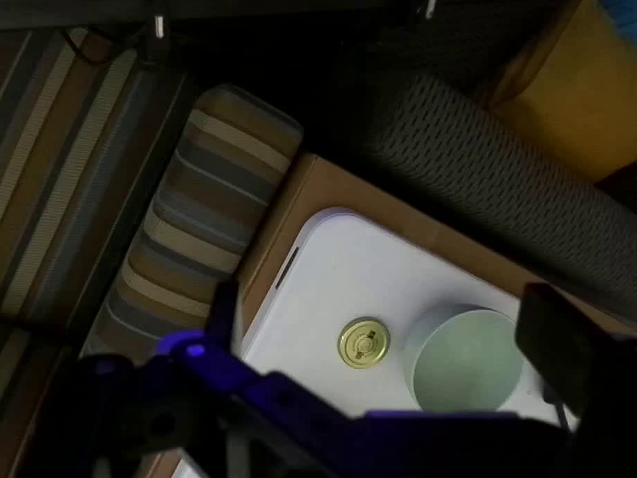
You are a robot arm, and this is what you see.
Measured point to point, the green bowl seen at (468, 362) and the lid seen at (365, 342) are 14.4 centimeters apart.
From the look of it, the green bowl seen at (468, 362) is 67.6 centimeters from the camera.
The lid seen at (365, 342) appears at a camera distance of 64.0 centimeters.
The spot at pixel (225, 376) appears at a camera distance of 10.4 centimeters.
Along the camera's viewing axis, the spot at pixel (55, 321) is 78.1 centimeters out.
